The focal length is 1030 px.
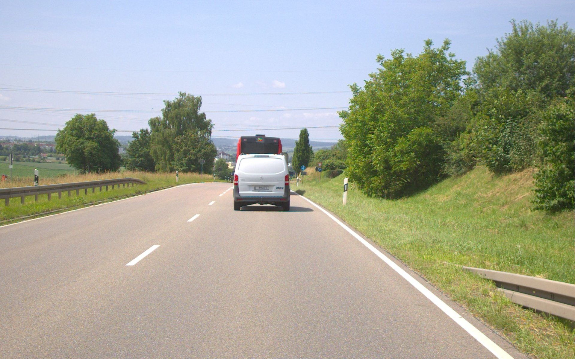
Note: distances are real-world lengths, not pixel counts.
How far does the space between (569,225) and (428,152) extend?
85.2 ft

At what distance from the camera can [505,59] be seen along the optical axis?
51899 mm

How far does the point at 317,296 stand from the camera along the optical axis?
11.7m

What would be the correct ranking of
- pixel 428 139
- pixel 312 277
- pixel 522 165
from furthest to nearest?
pixel 428 139
pixel 522 165
pixel 312 277

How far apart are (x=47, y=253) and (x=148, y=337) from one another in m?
8.67

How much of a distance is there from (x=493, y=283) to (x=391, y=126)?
38.5 meters

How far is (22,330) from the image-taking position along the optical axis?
30.0 feet

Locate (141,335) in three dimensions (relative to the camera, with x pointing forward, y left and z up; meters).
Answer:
(8.95, 1.26, -1.38)

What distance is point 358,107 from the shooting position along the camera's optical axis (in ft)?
173

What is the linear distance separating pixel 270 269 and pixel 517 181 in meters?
22.4

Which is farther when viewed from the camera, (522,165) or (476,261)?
(522,165)

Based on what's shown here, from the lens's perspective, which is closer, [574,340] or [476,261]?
[574,340]

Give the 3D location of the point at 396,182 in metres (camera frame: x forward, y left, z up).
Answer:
(51.62, -5.56, -0.30)

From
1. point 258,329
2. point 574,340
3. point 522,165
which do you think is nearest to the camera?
point 574,340

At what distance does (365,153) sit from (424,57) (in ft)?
18.2

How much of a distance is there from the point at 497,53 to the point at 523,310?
43503mm

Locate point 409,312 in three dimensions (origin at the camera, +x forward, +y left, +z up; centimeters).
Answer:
(1046, -127, -138)

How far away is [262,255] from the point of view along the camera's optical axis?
1701 centimetres

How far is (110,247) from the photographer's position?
18.1 m

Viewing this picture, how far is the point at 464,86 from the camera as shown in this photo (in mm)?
51681

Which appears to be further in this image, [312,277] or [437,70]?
[437,70]

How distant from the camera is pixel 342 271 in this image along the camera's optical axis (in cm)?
1445

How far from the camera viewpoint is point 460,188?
42.5 m
